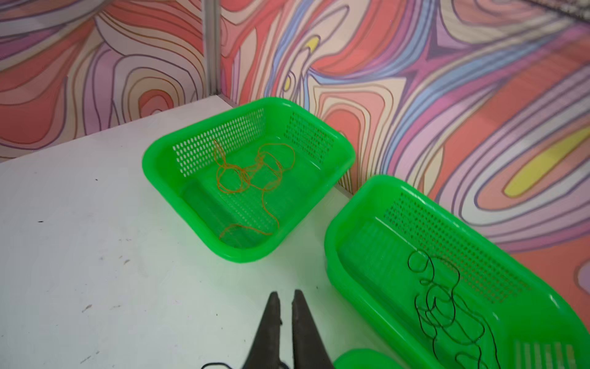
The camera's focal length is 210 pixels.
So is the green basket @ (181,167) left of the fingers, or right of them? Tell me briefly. Going by the photo, left.
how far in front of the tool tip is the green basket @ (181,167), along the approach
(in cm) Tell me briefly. Looks like 31.3 cm.
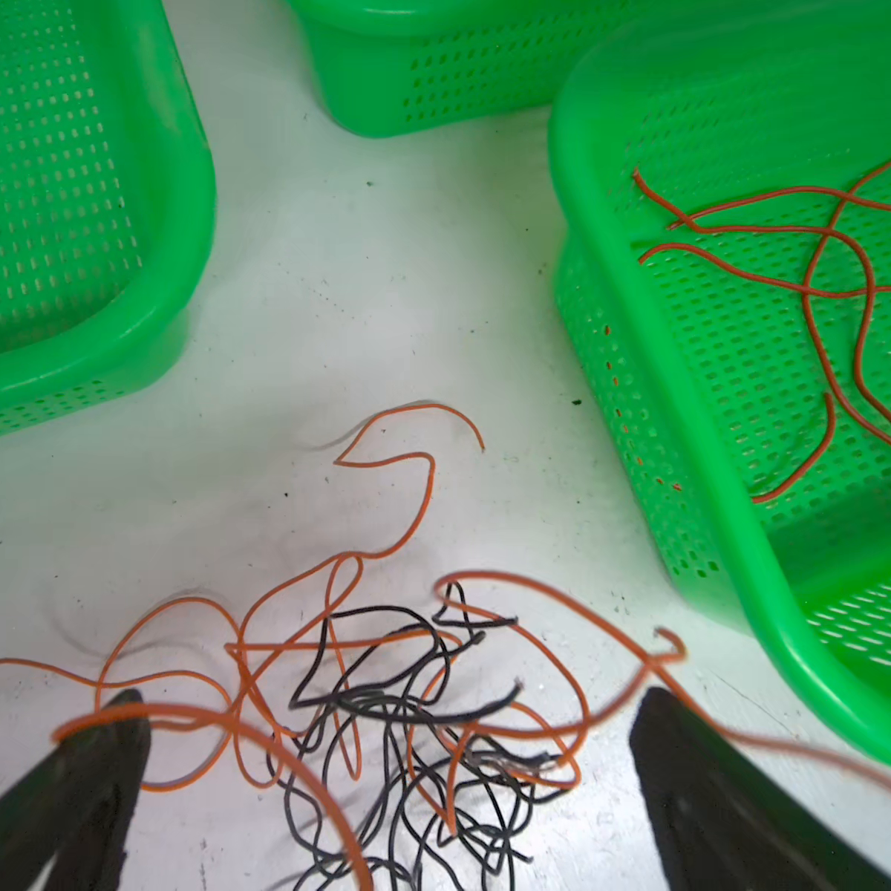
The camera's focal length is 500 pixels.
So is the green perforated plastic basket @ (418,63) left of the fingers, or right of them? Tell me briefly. Going by the photo, right.
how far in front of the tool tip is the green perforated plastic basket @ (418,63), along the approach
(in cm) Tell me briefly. Looks like 22.0 cm.
